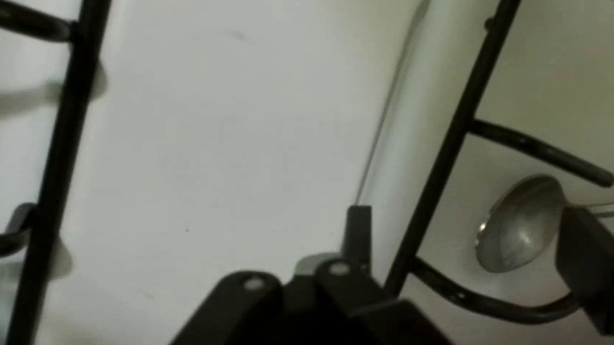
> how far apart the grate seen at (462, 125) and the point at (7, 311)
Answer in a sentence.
Measured point to point, the grate seen at (462, 125) and the point at (7, 311) are 0.167 metres apart.
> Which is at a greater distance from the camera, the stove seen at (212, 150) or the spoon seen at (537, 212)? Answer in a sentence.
Looking at the stove seen at (212, 150) and the spoon seen at (537, 212), the one further back is the spoon.
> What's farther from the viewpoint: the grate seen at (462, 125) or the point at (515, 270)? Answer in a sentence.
Of the pair the grate seen at (462, 125) and the point at (515, 270), the one farther out is the point at (515, 270).
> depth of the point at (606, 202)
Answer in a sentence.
The point at (606, 202) lies at roughly 0.241 metres from the camera.
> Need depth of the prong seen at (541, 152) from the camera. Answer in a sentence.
As far as I can tell, the prong seen at (541, 152) is 0.178 metres from the camera.
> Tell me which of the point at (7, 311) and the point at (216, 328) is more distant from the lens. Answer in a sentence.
Between the point at (7, 311) and the point at (216, 328), the object deeper in the scene is the point at (7, 311).
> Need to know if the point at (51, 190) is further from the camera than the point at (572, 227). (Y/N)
Y
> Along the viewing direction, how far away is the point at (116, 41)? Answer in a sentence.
Looking through the camera, the point at (116, 41) is about 0.165 metres away.
